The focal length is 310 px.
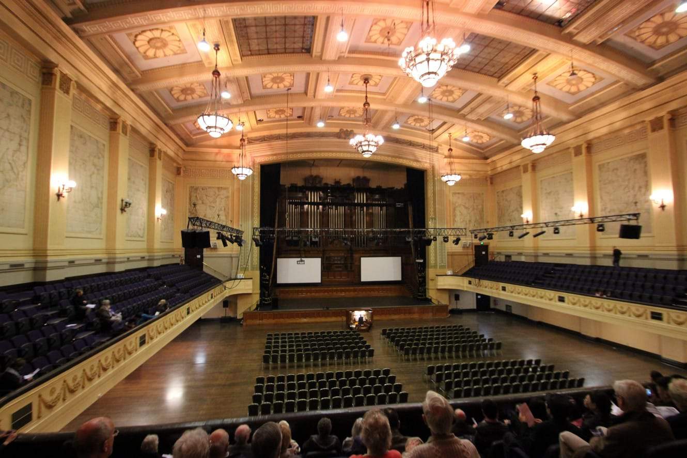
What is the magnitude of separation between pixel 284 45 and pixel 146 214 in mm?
7969

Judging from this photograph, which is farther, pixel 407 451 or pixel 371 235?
pixel 371 235

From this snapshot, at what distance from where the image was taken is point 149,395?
7.59m

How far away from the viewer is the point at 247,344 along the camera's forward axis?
38.8 ft

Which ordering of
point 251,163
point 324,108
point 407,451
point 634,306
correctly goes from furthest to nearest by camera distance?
point 251,163 > point 324,108 > point 634,306 > point 407,451

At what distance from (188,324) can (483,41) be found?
11.8 metres

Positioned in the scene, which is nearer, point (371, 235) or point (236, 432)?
point (236, 432)

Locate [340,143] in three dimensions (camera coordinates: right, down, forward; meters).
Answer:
(-0.19, -4.73, 16.86)

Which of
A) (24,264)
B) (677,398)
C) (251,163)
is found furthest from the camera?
(251,163)

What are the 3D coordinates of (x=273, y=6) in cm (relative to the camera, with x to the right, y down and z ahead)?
(-155, -492, 677)

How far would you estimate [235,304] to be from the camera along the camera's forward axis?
15680 millimetres

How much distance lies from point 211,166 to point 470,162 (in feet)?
47.4

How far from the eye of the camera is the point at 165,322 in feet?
24.1

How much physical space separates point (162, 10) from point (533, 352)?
1493cm

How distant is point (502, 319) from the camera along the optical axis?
53.4 ft

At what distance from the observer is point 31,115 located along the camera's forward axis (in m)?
6.38

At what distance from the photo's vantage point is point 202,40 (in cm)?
797

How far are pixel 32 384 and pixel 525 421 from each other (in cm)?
528

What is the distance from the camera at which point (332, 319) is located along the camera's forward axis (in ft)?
50.5

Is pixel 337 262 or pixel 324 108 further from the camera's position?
pixel 337 262

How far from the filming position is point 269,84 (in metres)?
10.9

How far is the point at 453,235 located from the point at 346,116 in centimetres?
913

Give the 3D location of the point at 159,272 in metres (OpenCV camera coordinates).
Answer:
(-6.44, 1.52, 10.70)
